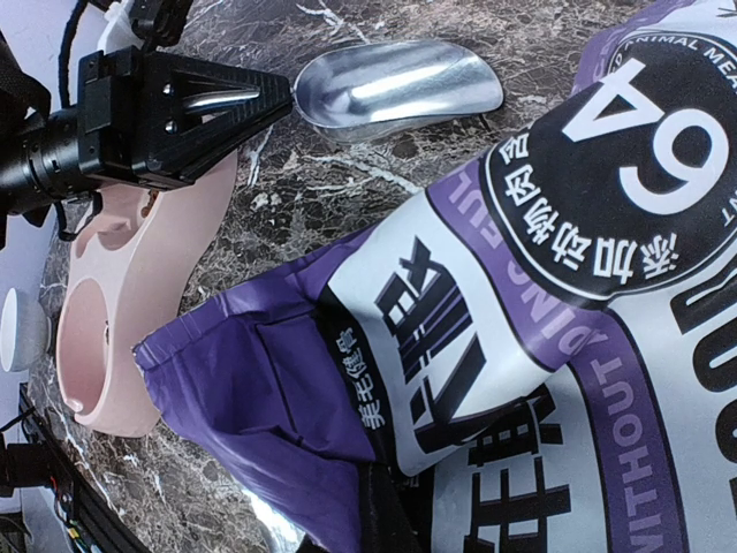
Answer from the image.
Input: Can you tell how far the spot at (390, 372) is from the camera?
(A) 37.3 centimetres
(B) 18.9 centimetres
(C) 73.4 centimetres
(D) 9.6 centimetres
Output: D
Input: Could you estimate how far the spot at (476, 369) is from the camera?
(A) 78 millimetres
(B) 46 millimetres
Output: A
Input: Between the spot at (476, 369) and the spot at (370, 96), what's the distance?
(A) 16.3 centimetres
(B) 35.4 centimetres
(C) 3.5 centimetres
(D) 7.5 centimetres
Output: A
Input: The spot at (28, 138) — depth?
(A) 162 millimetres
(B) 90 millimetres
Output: A
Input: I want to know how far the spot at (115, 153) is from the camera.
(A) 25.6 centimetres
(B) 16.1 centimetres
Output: B
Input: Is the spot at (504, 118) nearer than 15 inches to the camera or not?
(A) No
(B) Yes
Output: B
